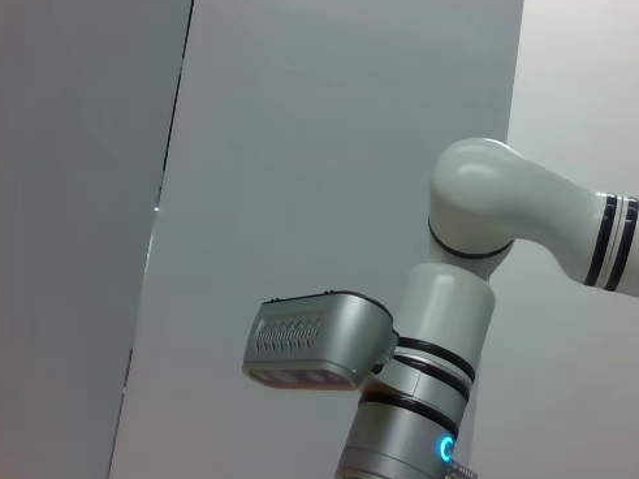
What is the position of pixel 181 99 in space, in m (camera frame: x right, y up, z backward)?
(-0.166, 0.169, -0.950)

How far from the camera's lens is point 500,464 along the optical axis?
2.378 m

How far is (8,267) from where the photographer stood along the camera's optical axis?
0.680 meters

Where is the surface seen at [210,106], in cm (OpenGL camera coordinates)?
(-13.2, 16.1, -94.9)

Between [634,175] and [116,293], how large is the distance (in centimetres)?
162.7

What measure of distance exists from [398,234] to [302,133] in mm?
167

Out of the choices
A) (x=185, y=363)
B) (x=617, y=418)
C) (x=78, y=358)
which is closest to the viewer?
(x=78, y=358)

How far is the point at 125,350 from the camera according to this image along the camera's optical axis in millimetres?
897

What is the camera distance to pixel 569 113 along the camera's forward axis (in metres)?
2.126

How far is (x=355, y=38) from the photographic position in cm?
95.9

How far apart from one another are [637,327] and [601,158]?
56.2 cm

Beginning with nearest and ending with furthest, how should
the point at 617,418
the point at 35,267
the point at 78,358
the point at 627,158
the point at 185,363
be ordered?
the point at 35,267
the point at 78,358
the point at 185,363
the point at 627,158
the point at 617,418

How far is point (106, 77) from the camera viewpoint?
31.46 inches

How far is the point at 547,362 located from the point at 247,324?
1668 millimetres

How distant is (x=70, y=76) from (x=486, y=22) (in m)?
0.500

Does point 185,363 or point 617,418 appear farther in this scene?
point 617,418

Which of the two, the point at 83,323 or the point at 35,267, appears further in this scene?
the point at 83,323

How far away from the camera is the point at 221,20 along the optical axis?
3.155 ft

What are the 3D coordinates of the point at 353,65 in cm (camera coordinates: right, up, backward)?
(4.0, 20.9, -95.5)

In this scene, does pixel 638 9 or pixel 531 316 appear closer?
pixel 638 9

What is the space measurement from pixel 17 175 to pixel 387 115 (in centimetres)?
44.5

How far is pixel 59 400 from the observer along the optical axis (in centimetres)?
78.0

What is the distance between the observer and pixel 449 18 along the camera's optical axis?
0.964 m
